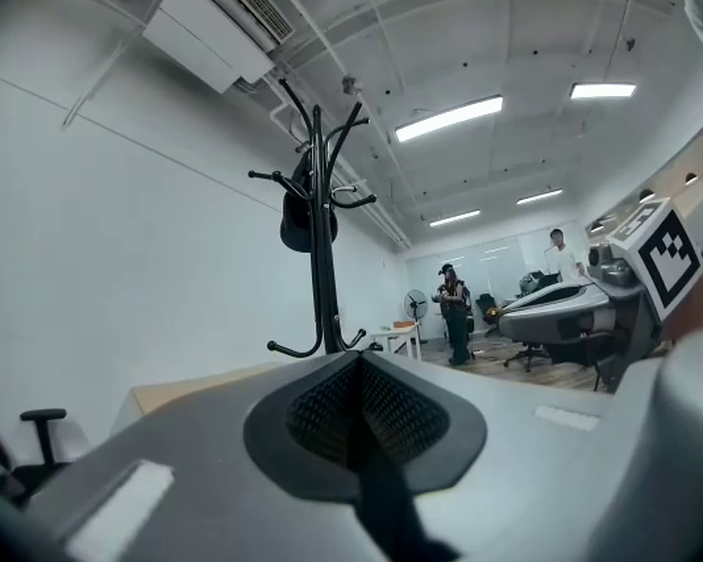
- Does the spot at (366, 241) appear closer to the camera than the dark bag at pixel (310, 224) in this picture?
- no
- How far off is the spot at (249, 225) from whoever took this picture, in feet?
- 4.9 ft
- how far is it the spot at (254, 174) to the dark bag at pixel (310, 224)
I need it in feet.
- 0.8 ft
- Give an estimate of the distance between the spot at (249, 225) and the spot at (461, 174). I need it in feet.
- 14.6 ft
